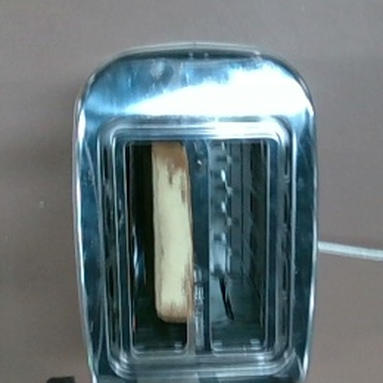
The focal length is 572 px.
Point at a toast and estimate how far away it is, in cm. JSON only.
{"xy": [171, 229], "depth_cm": 34.6}
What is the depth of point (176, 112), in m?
0.35
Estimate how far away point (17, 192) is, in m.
0.53
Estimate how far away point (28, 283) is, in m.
0.54
